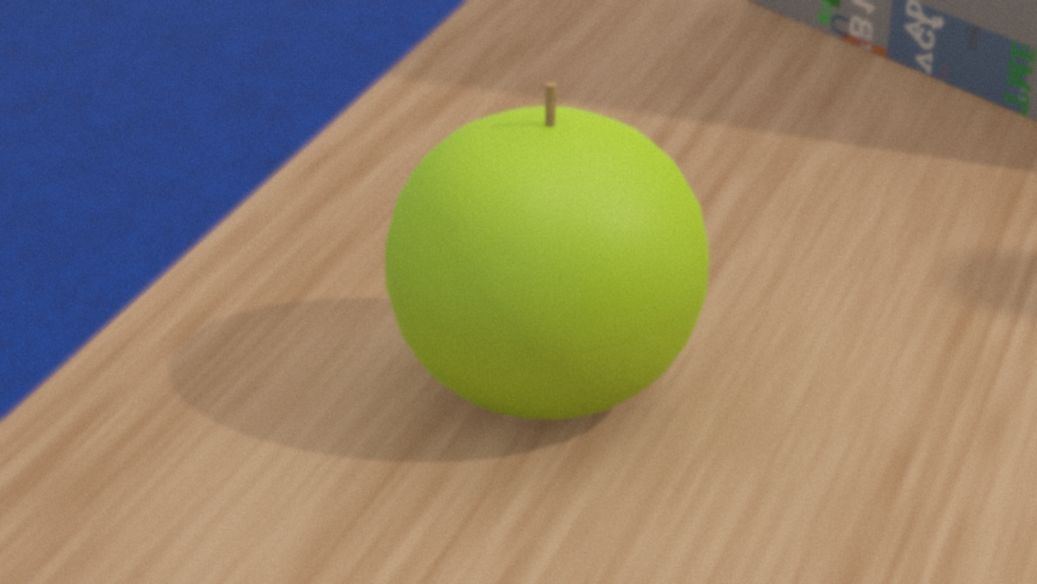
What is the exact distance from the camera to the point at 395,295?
0.537m

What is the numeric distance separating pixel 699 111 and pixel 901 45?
0.080m

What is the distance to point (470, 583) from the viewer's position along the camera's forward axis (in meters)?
0.494

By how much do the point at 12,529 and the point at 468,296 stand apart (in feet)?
0.370

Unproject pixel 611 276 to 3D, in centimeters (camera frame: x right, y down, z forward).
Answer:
(2.1, -0.4, 51.4)

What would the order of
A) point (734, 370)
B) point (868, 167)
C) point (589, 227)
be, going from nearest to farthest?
point (589, 227)
point (734, 370)
point (868, 167)

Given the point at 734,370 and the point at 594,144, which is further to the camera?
the point at 734,370

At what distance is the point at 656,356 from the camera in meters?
0.531

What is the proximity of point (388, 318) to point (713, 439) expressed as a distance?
9.9cm

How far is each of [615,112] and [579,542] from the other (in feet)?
0.783

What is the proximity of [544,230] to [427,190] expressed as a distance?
0.033 metres

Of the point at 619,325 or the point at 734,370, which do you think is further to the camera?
the point at 734,370

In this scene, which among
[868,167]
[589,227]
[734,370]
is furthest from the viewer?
[868,167]

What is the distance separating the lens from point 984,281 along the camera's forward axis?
0.622 metres

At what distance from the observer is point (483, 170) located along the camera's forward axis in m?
0.522

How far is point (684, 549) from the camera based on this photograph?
19.94 inches

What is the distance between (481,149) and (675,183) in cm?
4.6

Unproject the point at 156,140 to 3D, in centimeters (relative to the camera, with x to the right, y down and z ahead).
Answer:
(-46.2, -19.3, 295.1)

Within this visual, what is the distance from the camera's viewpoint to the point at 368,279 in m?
0.617

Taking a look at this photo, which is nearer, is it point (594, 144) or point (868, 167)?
point (594, 144)

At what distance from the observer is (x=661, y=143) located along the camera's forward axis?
69.9 centimetres

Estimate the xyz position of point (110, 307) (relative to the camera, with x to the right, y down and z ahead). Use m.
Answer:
(-0.450, 0.018, 2.552)

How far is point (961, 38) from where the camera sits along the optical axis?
0.732 metres
